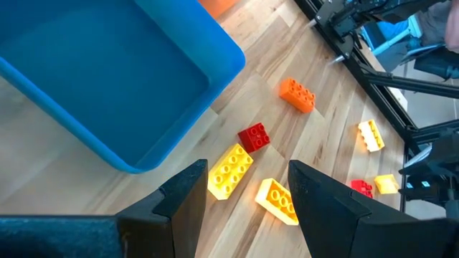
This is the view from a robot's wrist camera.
Seen from the wrist camera, is moving the blue bin at x=125, y=64 toward the small red block at x=254, y=137 a move to the right or to the left?
Right.
To bring the yellow block at x=230, y=168 to the blue bin at x=125, y=64, should the robot move it toward the left or the right side of the image?
Left.
Which direction, right or left, would a robot push the red-orange block at x=297, y=95 to get it to the blue bin at x=125, y=64?
Left.
Is the measured width of the red-orange block at x=297, y=95 below 71 mm?
Yes.
Is the yellow block at x=230, y=168 too wide for gripper fingers that max out at 17 mm?
Yes.
Going by the picture alone, is the small red block at x=254, y=137 up or down from the blue bin at x=125, y=64? One word.
Down.
The yellow block at x=230, y=168 doesn't move. Which direction in the frame, up or down, does the red-orange block at x=297, y=95 have to travel to reach it?
Down.
